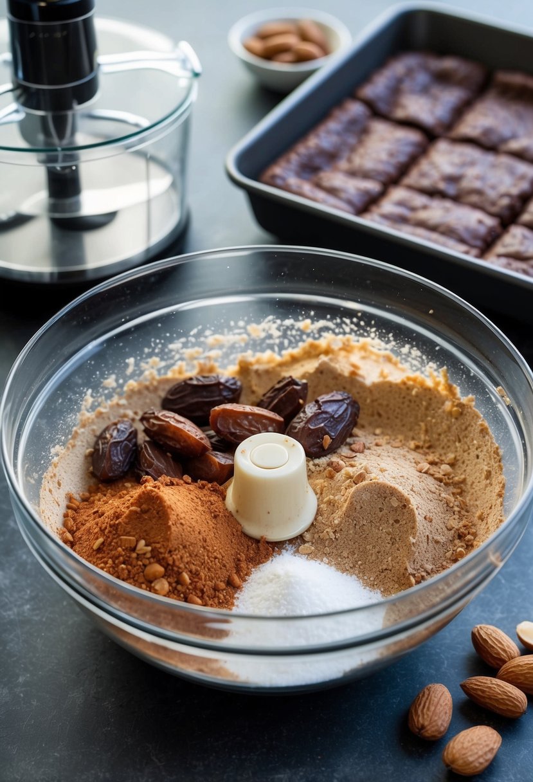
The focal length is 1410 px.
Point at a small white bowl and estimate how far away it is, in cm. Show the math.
Pixel: (283, 71)
Opposite edges: (235, 53), (351, 36)
Apparent size = sqrt((351 - 235)**2 + (53 - 36)**2) = 117 px
Physical size ~ 7.9 cm
Distance = focal length * physical size / apparent size = 1410 * 7.9 / 117 = 95.2 cm
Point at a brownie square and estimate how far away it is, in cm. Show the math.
Pixel: (436, 220)
Opposite edges: (370, 206), (499, 235)
Apparent size = sqrt((499 - 370)**2 + (235 - 206)**2) = 132 px
Physical size ~ 7.7 cm
Distance = focal length * physical size / apparent size = 1410 * 7.7 / 132 = 82.2 cm
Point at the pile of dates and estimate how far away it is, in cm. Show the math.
Pixel: (218, 428)
Opposite edges: (94, 449), (357, 405)
Apparent size = sqrt((357 - 94)**2 + (449 - 405)**2) = 267 px
Physical size ~ 12.6 cm
Distance = focal length * physical size / apparent size = 1410 * 12.6 / 267 = 66.5 cm
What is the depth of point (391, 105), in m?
0.929
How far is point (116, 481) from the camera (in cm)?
66.4
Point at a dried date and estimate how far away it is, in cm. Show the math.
Pixel: (201, 395)
Opposite edges: (162, 406), (242, 386)
Apparent size = sqrt((242 - 162)**2 + (406 - 386)**2) = 82 px
Physical size ~ 4.0 cm
Distance = focal length * physical size / apparent size = 1410 * 4.0 / 82 = 68.8 cm
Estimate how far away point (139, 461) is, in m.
0.665
